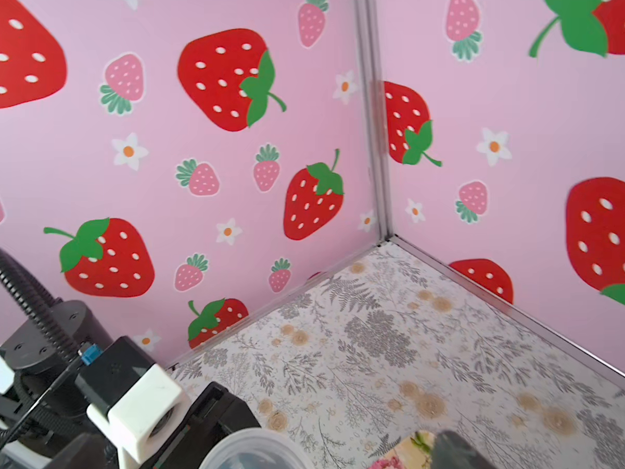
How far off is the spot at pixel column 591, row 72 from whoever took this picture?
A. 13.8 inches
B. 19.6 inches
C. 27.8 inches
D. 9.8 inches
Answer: B.
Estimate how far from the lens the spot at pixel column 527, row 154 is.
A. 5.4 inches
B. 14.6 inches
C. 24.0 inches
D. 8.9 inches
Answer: C.
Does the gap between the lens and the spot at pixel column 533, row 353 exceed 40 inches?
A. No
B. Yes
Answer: A.
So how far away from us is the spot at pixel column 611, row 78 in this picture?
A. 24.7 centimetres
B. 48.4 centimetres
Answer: B.
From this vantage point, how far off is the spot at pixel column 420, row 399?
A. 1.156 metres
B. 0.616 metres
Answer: B.
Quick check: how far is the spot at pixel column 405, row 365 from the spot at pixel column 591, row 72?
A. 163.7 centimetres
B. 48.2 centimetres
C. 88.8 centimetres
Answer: B.
